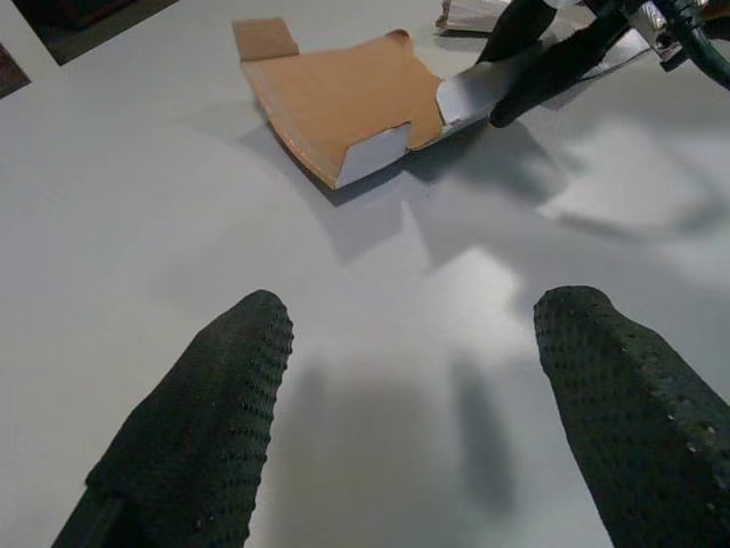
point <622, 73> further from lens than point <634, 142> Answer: Yes
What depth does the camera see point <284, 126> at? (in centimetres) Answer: 30.9 centimeters
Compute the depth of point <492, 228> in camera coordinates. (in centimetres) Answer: 24.1 centimeters
